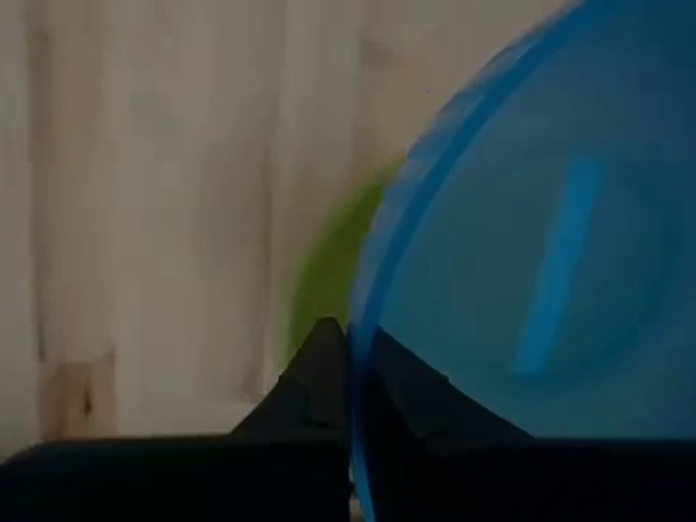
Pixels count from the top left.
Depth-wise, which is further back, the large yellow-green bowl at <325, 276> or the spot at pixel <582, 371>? The large yellow-green bowl at <325, 276>
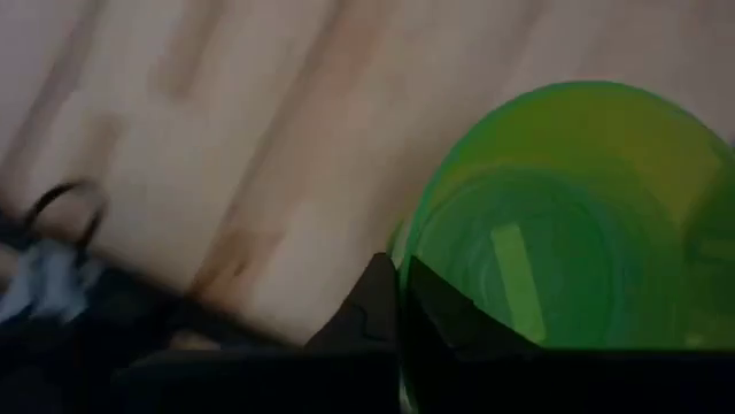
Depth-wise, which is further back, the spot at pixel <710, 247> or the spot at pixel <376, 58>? The spot at pixel <376, 58>
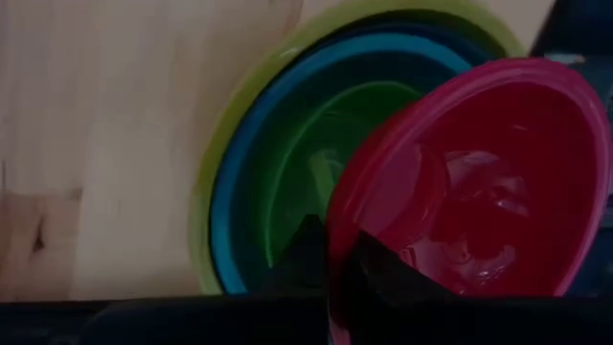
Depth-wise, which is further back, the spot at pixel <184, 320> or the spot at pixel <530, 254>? The spot at pixel <530, 254>
